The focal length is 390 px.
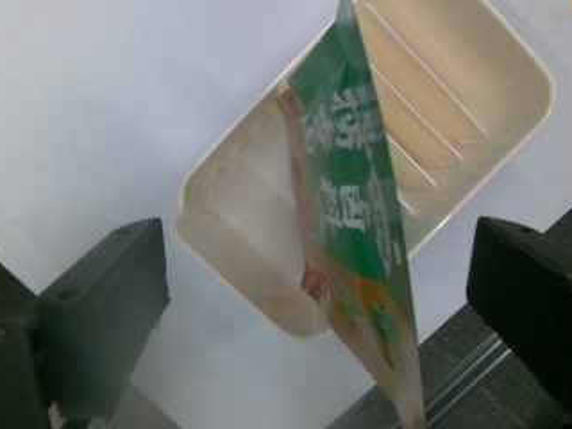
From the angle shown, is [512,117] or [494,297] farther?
[512,117]

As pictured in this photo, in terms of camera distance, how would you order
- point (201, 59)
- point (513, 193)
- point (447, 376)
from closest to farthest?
1. point (201, 59)
2. point (513, 193)
3. point (447, 376)

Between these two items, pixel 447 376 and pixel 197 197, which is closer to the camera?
pixel 197 197

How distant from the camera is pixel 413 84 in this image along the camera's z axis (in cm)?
29.1

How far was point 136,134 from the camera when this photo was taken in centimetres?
32.3

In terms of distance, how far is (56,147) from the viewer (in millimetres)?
322

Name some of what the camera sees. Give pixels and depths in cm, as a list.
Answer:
- ribbed tray (542, 92): 24.7 cm
- packet (347, 204): 16.3 cm

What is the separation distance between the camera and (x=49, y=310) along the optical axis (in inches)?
2.45

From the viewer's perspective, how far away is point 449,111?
29.0 centimetres

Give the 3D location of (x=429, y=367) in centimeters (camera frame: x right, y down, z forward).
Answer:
(44.5, 47.3, 119.8)

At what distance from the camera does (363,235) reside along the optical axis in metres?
0.150

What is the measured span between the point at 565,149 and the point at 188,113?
32.8 centimetres

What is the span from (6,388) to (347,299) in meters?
0.166

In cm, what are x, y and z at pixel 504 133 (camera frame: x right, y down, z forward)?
(15.1, -5.6, 26.8)

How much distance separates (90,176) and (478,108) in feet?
1.048

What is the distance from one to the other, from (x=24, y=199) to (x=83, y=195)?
51 millimetres

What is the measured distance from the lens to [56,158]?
1.060 ft

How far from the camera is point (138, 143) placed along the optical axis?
0.324 meters
